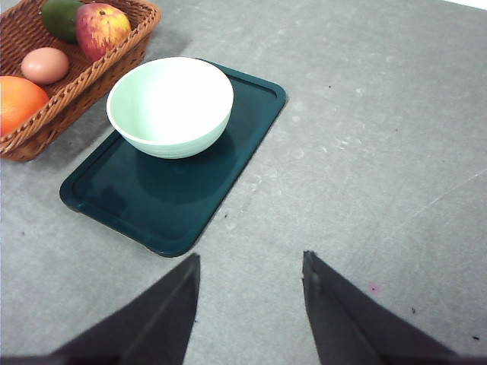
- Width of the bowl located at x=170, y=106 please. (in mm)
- 130 mm
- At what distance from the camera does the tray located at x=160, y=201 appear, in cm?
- 36.7 cm
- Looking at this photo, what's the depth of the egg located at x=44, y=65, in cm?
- 43.2 cm
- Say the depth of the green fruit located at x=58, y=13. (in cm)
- 46.8 cm
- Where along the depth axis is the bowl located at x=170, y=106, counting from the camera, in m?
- 0.420 m
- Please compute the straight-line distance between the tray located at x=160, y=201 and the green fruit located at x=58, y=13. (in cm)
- 31.6 cm
